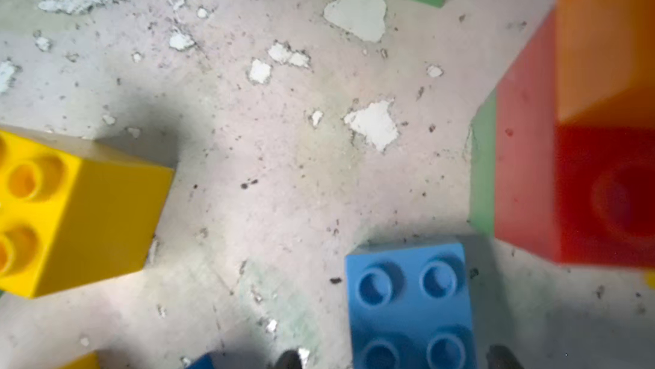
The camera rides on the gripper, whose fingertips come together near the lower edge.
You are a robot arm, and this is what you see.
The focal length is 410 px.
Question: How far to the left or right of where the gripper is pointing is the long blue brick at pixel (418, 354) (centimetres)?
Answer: Right 0.7 cm

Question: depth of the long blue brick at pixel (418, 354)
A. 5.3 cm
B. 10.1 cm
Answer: B

